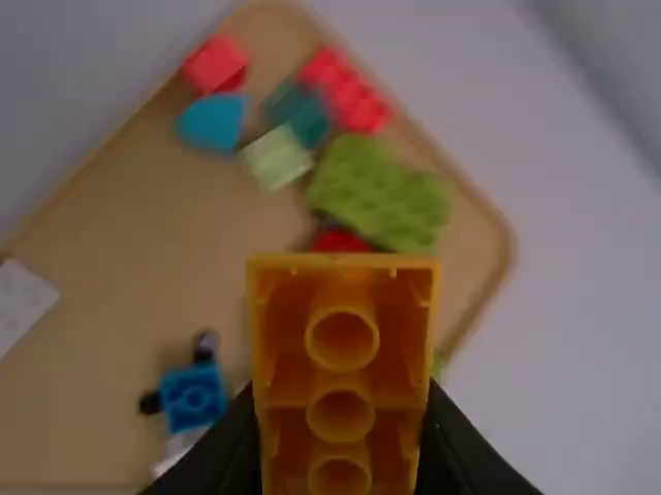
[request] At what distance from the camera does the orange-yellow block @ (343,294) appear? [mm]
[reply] The estimated depth of the orange-yellow block @ (343,294) from the camera is 73 mm.
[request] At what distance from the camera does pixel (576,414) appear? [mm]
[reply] The estimated depth of pixel (576,414) from the camera is 340 mm.
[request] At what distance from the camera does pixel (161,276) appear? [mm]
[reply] The estimated depth of pixel (161,276) from the camera is 235 mm.
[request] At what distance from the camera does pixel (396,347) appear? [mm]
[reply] The estimated depth of pixel (396,347) from the camera is 80 mm.
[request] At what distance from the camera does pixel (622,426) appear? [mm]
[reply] The estimated depth of pixel (622,426) from the camera is 356 mm.
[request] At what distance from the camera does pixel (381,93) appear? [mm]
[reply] The estimated depth of pixel (381,93) from the camera is 272 mm.
